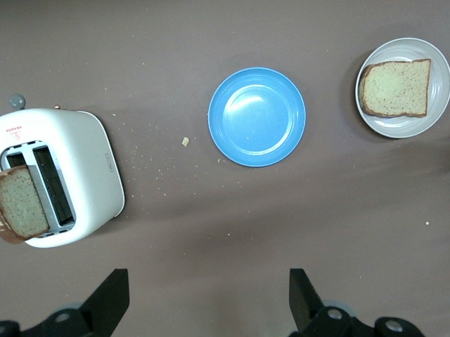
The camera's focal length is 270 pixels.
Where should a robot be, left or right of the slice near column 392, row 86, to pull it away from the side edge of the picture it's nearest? Left.
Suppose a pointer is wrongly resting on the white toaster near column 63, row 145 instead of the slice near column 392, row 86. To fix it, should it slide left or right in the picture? Right.
